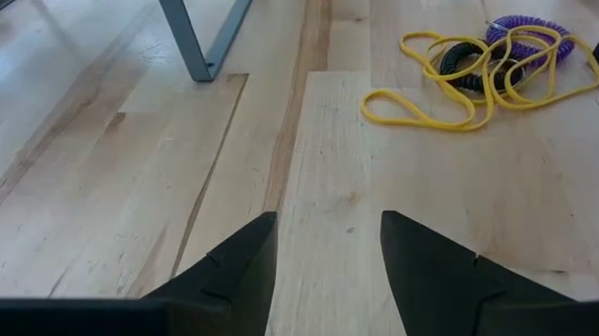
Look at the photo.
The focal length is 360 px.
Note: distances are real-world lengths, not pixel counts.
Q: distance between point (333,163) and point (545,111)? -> approx. 12.9 centimetres
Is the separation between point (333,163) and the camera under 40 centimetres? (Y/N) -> Y
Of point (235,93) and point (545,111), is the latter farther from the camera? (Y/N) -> N
